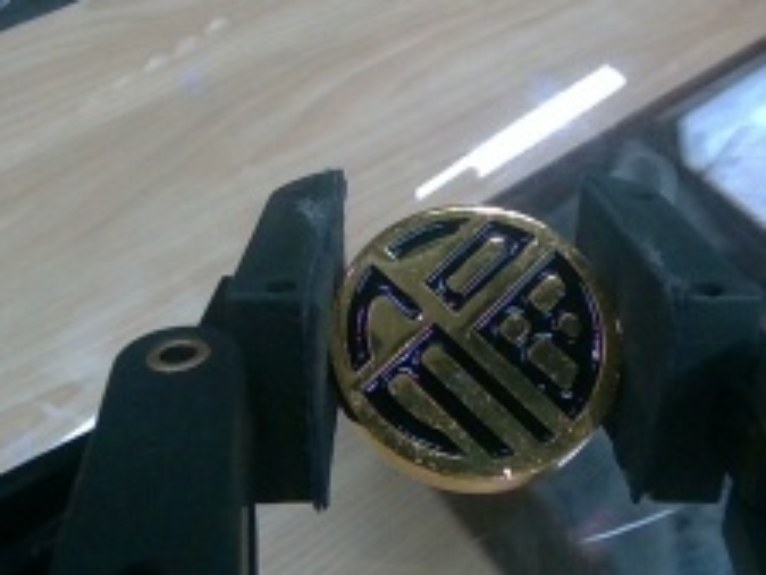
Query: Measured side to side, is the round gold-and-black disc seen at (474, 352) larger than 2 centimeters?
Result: yes
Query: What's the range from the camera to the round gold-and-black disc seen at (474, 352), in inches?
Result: 3.5 inches
